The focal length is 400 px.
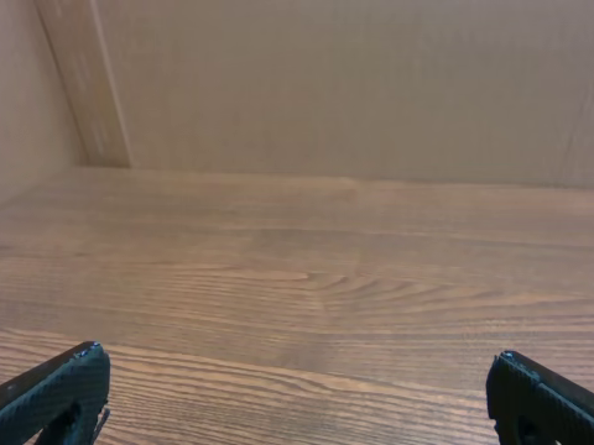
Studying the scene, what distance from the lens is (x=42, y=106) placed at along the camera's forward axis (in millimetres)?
635

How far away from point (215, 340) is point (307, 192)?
299mm

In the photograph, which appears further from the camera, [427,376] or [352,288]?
[352,288]

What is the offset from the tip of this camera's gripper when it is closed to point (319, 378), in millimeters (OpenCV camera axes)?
(17, 82, 203)

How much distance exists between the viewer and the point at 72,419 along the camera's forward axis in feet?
0.273

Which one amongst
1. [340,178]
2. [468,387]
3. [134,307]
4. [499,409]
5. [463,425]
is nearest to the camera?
[499,409]

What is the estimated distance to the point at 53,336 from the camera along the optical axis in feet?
1.132

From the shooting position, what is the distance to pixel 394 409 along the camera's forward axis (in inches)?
10.75

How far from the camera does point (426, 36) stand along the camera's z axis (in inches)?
20.12

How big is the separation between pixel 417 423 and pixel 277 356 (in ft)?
0.370

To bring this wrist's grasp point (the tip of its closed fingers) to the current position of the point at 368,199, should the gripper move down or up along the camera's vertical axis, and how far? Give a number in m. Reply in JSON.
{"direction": "up", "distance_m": 0.066}

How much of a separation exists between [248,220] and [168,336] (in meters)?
0.206

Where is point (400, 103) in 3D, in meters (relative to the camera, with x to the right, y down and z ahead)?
(0.144, -0.166, 0.557)

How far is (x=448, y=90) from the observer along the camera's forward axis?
0.537m

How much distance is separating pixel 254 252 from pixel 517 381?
0.379m

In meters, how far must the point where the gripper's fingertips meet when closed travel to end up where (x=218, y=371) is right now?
0.235

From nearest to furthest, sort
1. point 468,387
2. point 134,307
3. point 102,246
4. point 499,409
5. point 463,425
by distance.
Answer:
point 499,409, point 463,425, point 468,387, point 134,307, point 102,246

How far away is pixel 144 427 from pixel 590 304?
15.07 inches

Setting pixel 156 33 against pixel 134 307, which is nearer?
pixel 134 307

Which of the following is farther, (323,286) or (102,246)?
(102,246)

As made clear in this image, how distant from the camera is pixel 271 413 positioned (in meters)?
0.274

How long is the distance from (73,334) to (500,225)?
0.470 meters

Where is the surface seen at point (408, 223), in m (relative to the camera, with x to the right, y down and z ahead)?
(0.138, 0.001, 0.494)

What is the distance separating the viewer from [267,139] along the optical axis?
0.619 metres

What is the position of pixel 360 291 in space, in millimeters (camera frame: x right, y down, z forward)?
(61, 66, 385)

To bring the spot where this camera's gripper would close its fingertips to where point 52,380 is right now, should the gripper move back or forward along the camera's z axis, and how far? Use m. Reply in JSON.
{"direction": "back", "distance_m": 0.020}

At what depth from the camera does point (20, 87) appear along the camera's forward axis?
594 mm
